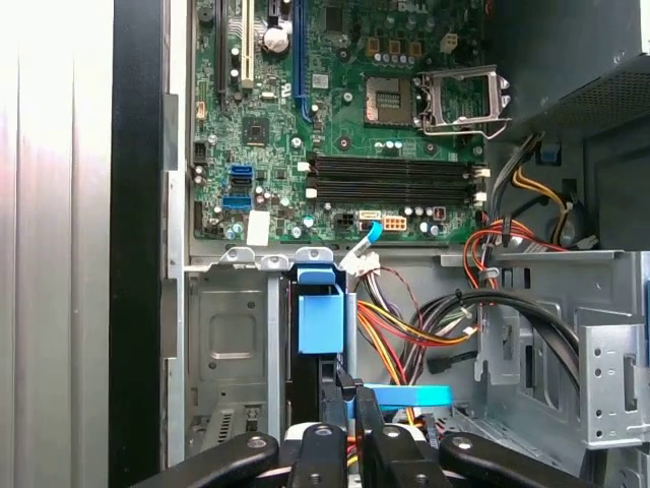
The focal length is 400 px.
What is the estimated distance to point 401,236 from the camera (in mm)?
334

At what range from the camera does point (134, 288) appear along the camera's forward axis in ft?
0.504

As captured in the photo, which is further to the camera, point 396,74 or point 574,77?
point 396,74

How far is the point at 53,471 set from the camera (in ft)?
1.002

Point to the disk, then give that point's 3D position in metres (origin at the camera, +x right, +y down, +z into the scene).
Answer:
(317,329), at (-0.003, 0.036, 0.180)

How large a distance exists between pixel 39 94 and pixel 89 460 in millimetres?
289

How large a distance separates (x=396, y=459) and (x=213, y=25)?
1.078ft

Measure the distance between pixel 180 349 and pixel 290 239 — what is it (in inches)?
6.56

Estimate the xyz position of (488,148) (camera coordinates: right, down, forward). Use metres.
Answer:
(0.145, -0.089, 0.355)

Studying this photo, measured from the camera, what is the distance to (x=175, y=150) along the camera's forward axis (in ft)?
0.537

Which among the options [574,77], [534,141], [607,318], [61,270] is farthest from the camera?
[534,141]

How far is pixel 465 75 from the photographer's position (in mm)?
330

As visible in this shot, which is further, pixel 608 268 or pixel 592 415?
pixel 608 268

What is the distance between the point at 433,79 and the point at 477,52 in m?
0.051

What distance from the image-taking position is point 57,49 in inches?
12.36

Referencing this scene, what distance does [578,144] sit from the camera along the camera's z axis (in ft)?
1.207

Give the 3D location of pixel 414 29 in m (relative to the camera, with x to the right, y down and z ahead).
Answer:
(0.076, -0.186, 0.338)

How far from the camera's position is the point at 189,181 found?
0.308m
